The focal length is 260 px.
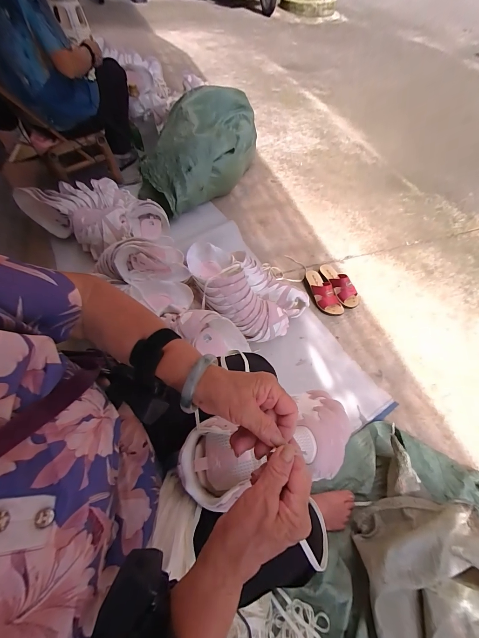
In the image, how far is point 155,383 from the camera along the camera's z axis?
30.4 cm

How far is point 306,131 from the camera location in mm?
1899

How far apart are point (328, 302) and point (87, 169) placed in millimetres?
1304

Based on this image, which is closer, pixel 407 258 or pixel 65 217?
pixel 65 217

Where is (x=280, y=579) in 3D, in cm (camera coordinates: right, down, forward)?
(5.6, 35.2, 35.7)

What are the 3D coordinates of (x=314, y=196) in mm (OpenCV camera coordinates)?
(418, -686, 1474)

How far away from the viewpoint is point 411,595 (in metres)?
0.629

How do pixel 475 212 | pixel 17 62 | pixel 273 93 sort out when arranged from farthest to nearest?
1. pixel 273 93
2. pixel 475 212
3. pixel 17 62

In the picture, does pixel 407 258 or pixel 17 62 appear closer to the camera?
pixel 17 62

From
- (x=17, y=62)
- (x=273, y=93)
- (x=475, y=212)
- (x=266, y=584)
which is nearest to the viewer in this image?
(x=266, y=584)

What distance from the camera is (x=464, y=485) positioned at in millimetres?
744

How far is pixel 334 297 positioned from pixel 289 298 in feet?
0.755

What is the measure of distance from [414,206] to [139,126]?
1.601 meters

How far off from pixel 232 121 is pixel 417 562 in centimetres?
178.7

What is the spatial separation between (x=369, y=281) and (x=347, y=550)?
96.1cm

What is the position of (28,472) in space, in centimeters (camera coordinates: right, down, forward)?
(-16.7, 12.2, 20.8)

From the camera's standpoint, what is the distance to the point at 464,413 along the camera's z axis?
883mm

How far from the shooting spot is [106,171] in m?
1.321

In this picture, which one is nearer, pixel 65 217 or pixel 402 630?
pixel 402 630

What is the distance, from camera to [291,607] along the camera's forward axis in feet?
1.976

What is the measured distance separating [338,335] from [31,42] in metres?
1.468

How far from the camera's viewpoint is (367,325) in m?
1.045

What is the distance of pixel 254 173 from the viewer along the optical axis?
1.581m
